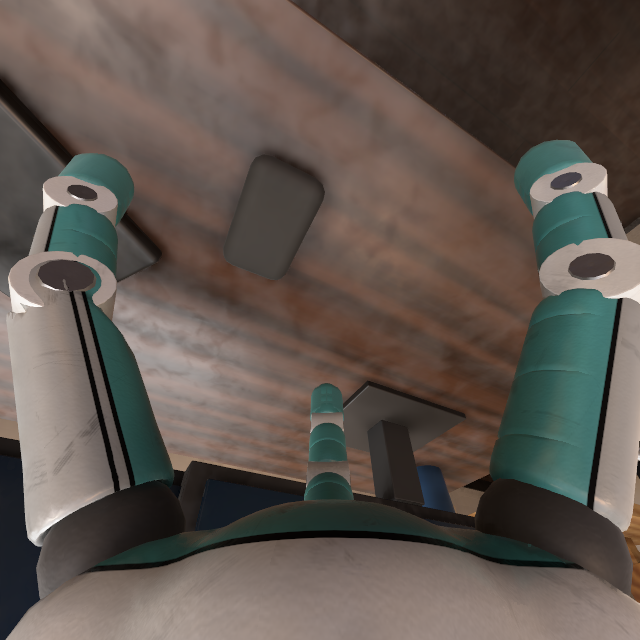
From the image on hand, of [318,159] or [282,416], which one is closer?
[318,159]

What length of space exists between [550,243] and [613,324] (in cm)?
2.7

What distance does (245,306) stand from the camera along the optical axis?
346 mm

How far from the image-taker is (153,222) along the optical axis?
0.920 ft

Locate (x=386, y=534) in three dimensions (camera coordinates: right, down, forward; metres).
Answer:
(0.006, 0.020, 0.030)

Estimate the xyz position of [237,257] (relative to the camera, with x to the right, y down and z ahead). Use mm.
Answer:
(-71, -53, 276)

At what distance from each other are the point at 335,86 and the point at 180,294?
0.766 ft

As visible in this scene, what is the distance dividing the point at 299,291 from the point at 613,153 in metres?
1.166

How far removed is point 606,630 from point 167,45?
291mm

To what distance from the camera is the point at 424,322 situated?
14.36 inches

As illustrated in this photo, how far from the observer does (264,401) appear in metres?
0.467

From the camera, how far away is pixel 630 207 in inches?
41.61

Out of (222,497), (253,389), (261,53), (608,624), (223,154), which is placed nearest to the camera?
(608,624)

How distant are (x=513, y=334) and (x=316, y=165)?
29.7 cm

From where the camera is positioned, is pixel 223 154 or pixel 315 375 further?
pixel 315 375

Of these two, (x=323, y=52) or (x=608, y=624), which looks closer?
(x=608, y=624)

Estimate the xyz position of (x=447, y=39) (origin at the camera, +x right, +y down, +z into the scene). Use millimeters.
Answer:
(304, -669, 770)

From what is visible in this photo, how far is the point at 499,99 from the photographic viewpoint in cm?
85.2

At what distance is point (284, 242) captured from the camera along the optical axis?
26.7 cm

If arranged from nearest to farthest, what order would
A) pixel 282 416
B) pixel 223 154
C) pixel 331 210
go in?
1. pixel 223 154
2. pixel 331 210
3. pixel 282 416

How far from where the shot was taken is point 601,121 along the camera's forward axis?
0.890 meters

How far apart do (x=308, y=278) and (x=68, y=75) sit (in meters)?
0.223

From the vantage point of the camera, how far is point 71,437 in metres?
0.049
